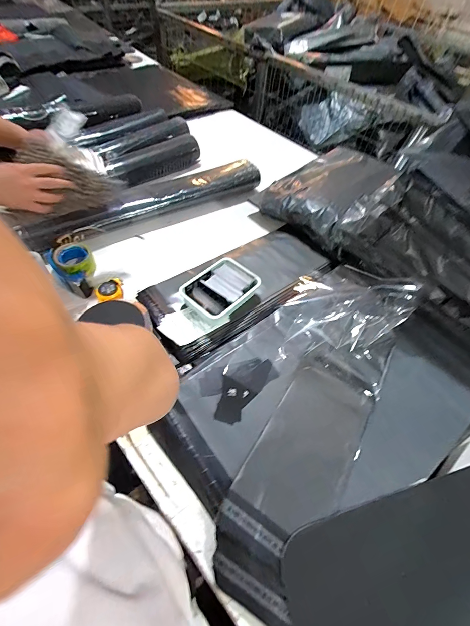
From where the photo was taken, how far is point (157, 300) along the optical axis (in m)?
0.71

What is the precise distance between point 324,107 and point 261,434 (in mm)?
1601

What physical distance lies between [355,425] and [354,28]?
7.097ft

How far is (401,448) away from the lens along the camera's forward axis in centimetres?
54.1

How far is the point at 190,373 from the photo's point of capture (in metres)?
0.60

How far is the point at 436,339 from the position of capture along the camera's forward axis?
0.69 m

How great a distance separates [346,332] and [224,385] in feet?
0.95

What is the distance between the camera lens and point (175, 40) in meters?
2.04

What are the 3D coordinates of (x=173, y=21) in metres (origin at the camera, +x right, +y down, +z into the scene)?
(-0.389, -1.833, 1.884)

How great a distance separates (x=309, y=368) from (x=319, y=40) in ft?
6.85

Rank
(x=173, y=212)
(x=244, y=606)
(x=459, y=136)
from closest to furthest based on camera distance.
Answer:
1. (x=244, y=606)
2. (x=459, y=136)
3. (x=173, y=212)

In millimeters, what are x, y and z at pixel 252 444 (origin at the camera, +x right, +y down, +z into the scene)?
(32, 235, 532)

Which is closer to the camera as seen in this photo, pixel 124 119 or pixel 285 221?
pixel 285 221

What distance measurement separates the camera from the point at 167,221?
36.80 inches

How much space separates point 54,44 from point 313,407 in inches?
83.41

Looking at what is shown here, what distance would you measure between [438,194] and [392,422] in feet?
1.46

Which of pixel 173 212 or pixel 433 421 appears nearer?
pixel 433 421

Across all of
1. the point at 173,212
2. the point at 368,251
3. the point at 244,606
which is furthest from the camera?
the point at 173,212

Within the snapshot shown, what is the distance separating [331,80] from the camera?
1.43m

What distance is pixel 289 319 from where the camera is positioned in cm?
69.6

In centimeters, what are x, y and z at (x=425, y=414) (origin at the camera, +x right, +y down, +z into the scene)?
(36.7, 19.7, 57.8)

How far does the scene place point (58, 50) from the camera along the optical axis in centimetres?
153.1

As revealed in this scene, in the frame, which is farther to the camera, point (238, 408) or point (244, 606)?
point (238, 408)
